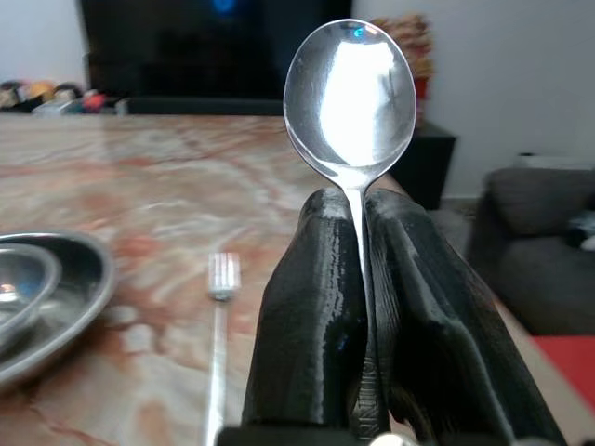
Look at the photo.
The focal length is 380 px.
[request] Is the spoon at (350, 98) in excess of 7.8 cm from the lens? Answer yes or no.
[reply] yes
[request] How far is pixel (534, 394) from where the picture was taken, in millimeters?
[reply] 60 mm
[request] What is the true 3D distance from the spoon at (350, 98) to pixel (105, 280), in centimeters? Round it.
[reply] 23 cm
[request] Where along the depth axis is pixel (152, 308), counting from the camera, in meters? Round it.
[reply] 0.31 m
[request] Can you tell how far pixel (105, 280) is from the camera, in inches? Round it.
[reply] 11 in
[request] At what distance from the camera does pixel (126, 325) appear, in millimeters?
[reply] 294 mm
